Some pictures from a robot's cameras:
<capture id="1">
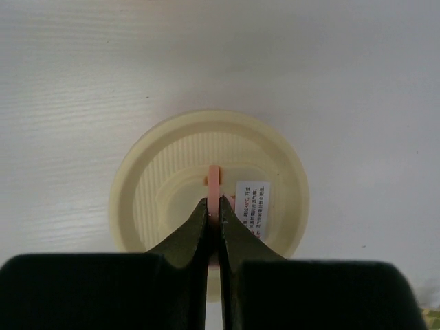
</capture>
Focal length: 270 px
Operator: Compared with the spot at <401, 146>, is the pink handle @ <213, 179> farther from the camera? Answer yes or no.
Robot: No
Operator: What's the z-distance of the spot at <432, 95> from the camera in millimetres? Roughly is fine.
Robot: Around 243 millimeters
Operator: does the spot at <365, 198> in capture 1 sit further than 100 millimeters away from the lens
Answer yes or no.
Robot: Yes
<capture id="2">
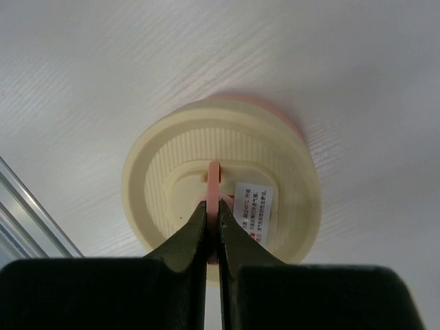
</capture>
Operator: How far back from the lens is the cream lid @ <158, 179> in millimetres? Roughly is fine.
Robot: Around 150 millimeters
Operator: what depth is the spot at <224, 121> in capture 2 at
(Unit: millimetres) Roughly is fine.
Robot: Around 133 millimeters
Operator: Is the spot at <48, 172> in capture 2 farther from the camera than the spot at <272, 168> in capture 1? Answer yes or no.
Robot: Yes
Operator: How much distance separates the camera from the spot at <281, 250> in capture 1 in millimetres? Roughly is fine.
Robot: Around 158 millimeters
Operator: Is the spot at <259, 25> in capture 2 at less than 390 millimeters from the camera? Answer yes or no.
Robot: Yes
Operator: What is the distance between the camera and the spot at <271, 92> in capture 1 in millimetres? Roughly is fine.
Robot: Around 218 millimeters
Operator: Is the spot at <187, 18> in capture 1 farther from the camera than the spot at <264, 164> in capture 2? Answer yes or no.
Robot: Yes
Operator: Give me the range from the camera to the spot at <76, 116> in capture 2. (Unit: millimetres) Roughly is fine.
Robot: Around 222 millimeters
